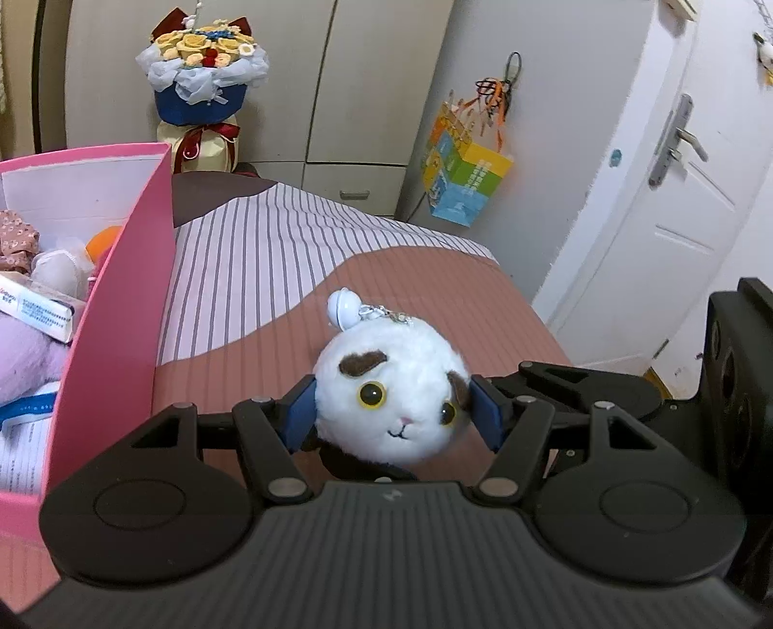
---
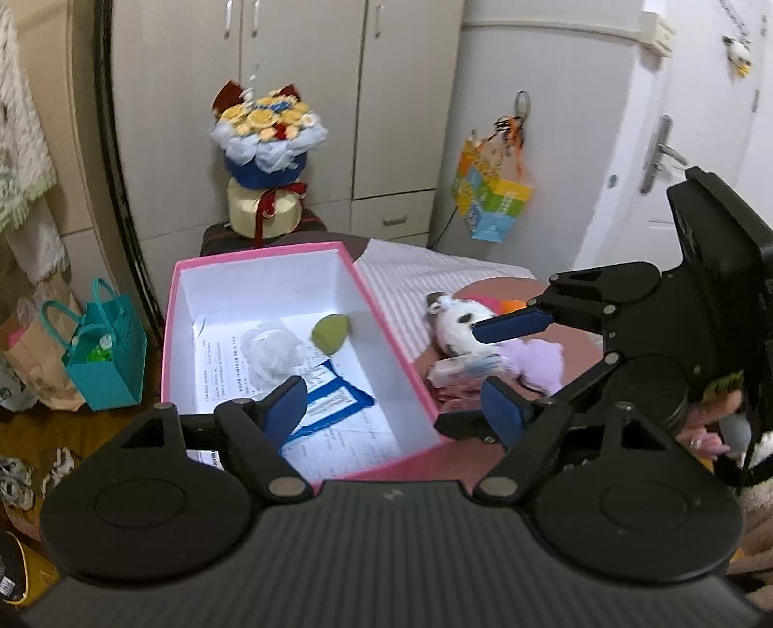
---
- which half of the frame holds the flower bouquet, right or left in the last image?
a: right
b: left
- b
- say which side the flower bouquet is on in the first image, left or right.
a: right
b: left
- b
